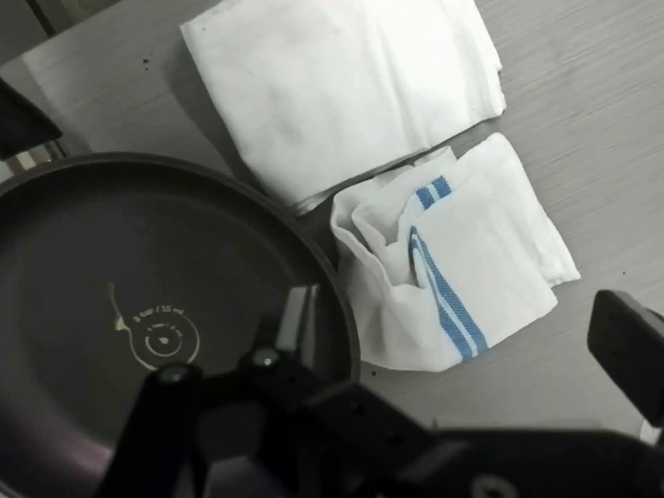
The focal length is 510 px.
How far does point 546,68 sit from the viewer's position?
36.5cm

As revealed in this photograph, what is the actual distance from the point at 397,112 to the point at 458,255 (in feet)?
0.383

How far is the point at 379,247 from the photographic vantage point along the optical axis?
35.6 cm

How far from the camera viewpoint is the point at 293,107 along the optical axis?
0.357 m

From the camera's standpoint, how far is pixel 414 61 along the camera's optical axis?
35.4 centimetres

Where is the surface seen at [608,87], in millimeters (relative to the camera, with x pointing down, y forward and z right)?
(-120, 369, 206)

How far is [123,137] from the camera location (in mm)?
383

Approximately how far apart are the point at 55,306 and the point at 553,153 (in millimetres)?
410

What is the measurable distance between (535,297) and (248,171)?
24.7 centimetres

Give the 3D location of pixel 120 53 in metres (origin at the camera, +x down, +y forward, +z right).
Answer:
(-0.138, 0.366, -0.149)

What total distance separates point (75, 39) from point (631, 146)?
416 mm

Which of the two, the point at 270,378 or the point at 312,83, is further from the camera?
the point at 312,83

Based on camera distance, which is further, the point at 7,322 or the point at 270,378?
the point at 7,322

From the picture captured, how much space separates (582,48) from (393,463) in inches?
14.82

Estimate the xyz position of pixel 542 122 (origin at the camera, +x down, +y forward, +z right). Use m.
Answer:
(-0.096, 0.378, 0.159)

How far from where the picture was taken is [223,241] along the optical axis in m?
0.405

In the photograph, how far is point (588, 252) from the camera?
0.409 m

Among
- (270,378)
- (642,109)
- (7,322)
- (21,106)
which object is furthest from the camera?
(7,322)

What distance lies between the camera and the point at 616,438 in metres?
0.093

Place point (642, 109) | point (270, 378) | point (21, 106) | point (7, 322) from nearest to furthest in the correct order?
point (270, 378) < point (21, 106) < point (642, 109) < point (7, 322)

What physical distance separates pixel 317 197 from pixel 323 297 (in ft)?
0.261

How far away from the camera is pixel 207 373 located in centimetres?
44.0

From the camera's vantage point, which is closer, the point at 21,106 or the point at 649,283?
the point at 21,106
